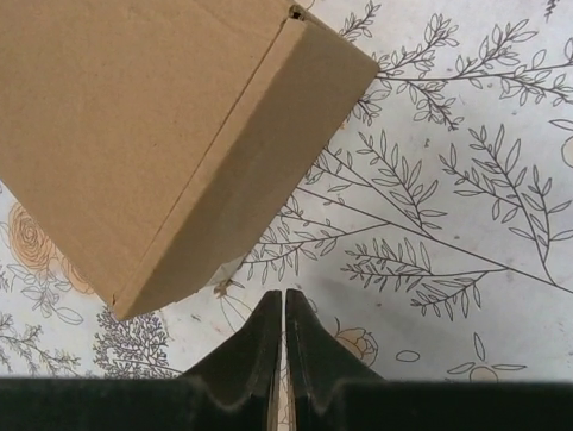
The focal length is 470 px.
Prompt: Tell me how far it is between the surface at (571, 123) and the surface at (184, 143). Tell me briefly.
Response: 11 centimeters or so.

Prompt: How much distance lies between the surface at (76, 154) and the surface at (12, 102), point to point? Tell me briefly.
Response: Around 3 centimeters.

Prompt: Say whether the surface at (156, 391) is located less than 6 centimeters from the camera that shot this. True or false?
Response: True

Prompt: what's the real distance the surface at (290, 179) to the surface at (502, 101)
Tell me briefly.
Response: roughly 7 centimeters

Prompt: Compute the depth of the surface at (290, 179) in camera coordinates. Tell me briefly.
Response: Close to 16 centimeters.

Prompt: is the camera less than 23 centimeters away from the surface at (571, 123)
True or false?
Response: True

